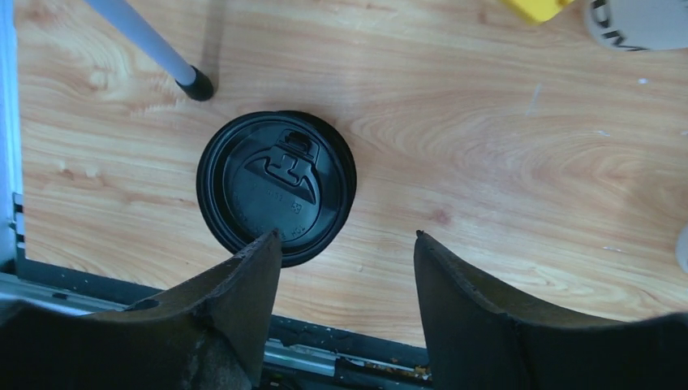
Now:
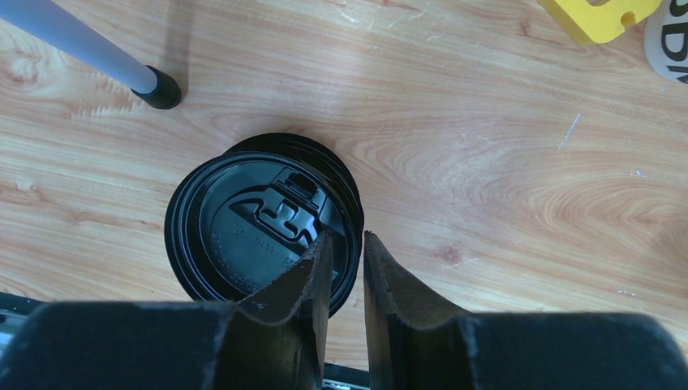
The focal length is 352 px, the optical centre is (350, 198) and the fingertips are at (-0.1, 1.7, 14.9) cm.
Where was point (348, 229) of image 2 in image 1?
[342, 173]
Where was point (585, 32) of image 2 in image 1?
[530, 14]
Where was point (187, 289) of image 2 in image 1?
[222, 242]
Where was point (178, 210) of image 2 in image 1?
[205, 172]
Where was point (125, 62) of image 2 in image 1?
[173, 56]
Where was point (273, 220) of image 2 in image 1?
[279, 170]
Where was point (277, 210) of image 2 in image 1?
[280, 161]
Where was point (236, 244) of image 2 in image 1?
[252, 198]
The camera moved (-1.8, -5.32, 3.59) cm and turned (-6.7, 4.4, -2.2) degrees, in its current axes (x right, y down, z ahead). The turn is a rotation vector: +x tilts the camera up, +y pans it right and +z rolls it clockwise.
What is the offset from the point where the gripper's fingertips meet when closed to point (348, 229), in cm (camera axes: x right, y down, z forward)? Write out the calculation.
In image 1: (342, 173)
Lens distortion: small
With the camera's turn undone = (342, 173) rotated by (6.7, -4.4, 2.2) degrees = (316, 130)
Parallax in y = 130 − 229 = -99 px
Pixels from centre = 130 − 198 = -68 px
Depth = (focal length × move down − pixels from centre × move ahead) / parallax = (352 × (-5.32) − (-68) × 3.59) / (-99) = (-1872.64 − (-244.12)) / (-99) = -1628.52 / (-99) = 16.4 cm
Right of the camera = (x − centre x) × depth / focal length = (348 − 350) × 16.4 / 352 = -0.1 cm
Down from the camera = (y − centre y) × depth / focal length = (229 − 198) × 16.4 / 352 = 1.4 cm
From the fingertips = (right, down, depth) − fingertips = (-0.1, 1.4, 16.4) − (-0.1, 1.7, 14.9) = (0.0, -0.3, 1.5) cm
Would the fingertips close on that exact spot? maybe
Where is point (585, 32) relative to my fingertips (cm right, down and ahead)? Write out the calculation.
In image 1: (530, 14)
Lens distortion: small
With the camera's turn undone = (530, 14) rotated by (6.7, -4.4, 2.2) degrees = (516, -27)
Parallax in x = 516 − 585 = -69 px
Pixels from centre = 516 − 350 = 166 px
Depth = (focal length × move right − pixels from centre × move ahead) / parallax = (352 × (-1.8) − 166 × 3.59) / (-69) = (-633.6 − 595.94) / (-69) = -1229.54 / (-69) = 17.8 cm
Right of the camera ≈ 12.1 cm
Down from the camera ≈ -8.5 cm
From the fingertips = (right, down, depth) − fingertips = (12.1, -8.5, 17.8) − (-0.1, 1.7, 14.9) = (12.2, -10.2, 2.9) cm
Would the fingertips close on that exact spot? no
